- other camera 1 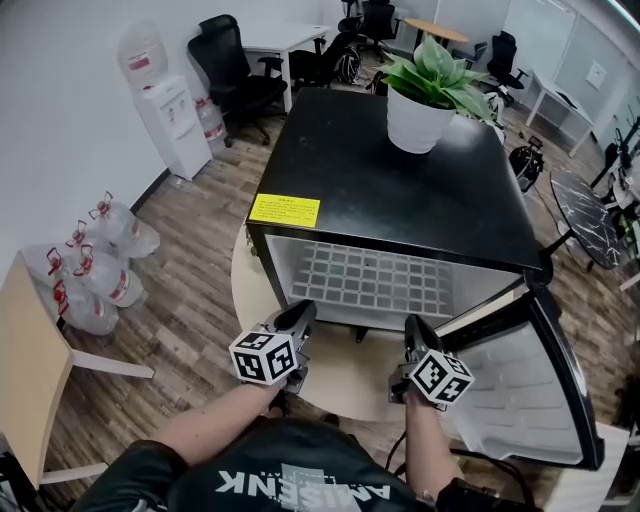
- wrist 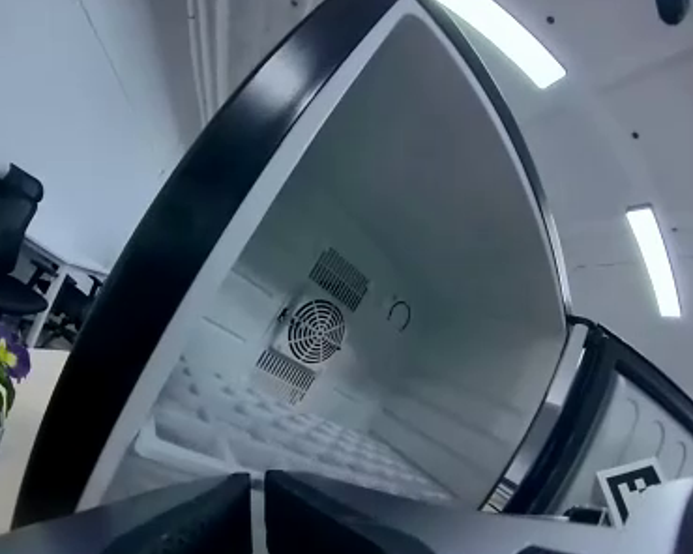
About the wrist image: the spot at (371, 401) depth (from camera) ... 16.4 inches.
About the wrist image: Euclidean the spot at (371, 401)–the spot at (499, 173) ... 13.6 inches.
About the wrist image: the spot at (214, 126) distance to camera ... 2.8 inches.
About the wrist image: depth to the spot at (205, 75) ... 89.9 inches.
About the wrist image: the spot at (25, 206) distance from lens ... 43.8 inches.
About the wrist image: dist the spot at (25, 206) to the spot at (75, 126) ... 32.8 inches.
